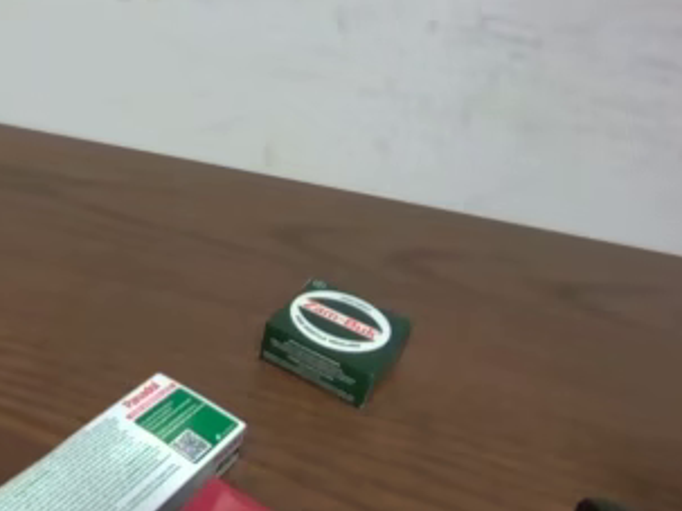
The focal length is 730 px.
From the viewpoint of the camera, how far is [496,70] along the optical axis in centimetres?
57.5

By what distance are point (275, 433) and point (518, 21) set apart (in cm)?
35.9

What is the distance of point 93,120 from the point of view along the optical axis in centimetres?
60.3

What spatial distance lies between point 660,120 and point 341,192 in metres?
0.237

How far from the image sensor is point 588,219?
24.67 inches

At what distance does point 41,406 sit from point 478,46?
0.404 metres

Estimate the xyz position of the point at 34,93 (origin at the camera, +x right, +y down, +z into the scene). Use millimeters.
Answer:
(-261, -140, 594)

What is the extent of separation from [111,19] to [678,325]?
1.536 ft

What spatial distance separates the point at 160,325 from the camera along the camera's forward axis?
0.409 metres

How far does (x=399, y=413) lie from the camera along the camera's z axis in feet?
1.282

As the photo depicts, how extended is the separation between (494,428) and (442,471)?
0.167 ft

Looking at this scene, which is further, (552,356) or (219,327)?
(552,356)

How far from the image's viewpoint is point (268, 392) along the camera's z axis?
0.380 m

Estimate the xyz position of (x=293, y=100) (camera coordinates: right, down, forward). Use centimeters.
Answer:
(-4.0, -12.3, 58.8)

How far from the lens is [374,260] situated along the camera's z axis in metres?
0.532

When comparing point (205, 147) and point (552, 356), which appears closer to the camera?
point (552, 356)

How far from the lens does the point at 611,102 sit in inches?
22.99

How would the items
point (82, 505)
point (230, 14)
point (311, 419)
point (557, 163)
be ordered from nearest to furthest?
point (82, 505)
point (311, 419)
point (230, 14)
point (557, 163)

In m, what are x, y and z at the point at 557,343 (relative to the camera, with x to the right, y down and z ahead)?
(0.131, 0.055, 0.487)

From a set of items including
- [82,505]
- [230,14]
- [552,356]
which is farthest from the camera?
[230,14]

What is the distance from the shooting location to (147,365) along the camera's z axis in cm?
37.5

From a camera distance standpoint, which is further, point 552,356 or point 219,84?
point 219,84

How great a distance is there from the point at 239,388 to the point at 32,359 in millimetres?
110
